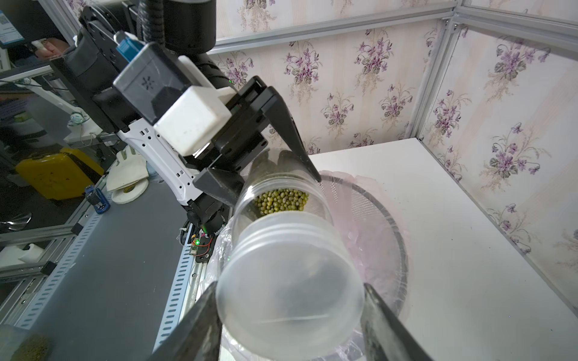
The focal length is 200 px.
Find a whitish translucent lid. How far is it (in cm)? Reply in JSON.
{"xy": [290, 287], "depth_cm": 8.3}
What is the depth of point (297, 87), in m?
0.68
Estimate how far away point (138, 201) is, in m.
0.72
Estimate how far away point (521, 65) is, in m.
0.47
